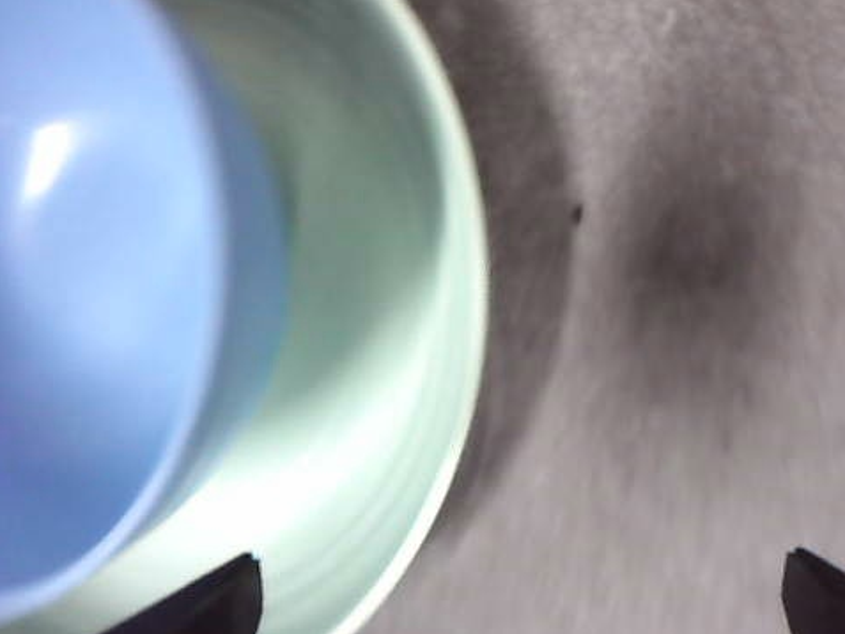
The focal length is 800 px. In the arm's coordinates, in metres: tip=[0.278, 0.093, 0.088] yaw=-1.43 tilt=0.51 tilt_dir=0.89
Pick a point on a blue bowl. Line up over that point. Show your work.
Blue bowl: at (114, 262)
Spot straight below the gripper: (618, 515)
Gap right in the image ≈ -0.128 m
Gap up in the image ≈ 0.059 m
Image right, in the arm's axes = (cos(yaw), sin(yaw)) = (cos(-1.43), sin(-1.43)) = (0.140, -0.990)
Image up, in the arm's axes = (-sin(yaw), cos(yaw)) = (0.990, 0.140)
Move = gap right × image right + gap up × image up = -0.128 × (0.140, -0.990) + 0.059 × (0.990, 0.140) = (0.040, 0.135) m
Goal = tip + move = (0.278, 0.093) + (0.040, 0.135) = (0.318, 0.228) m
Length of the move = √(0.040² + 0.135²) = 0.141 m
Lined up before moving (within 0.02 m)? 0.141 ≥ 0.02, so no
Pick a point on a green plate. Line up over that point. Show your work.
Green plate: at (332, 486)
Spot straight below the gripper: (618, 515)
Gap right in the image ≈ -0.069 m
Gap up in the image ≈ 0.004 m
Image right, in the arm's axes = (cos(yaw), sin(yaw)) = (cos(-1.43), sin(-1.43)) = (0.140, -0.990)
Image up, in the arm's axes = (-sin(yaw), cos(yaw)) = (0.990, 0.140)
Move = gap right × image right + gap up × image up = -0.069 × (0.140, -0.990) + 0.004 × (0.990, 0.140) = (-0.006, 0.069) m
Goal = tip + move = (0.278, 0.093) + (-0.006, 0.069) = (0.272, 0.162) m
Length of the move = √((-0.006)² + 0.069²) = 0.069 m
Lined up before moving (within 0.02 m)? 0.069 ≥ 0.02, so no
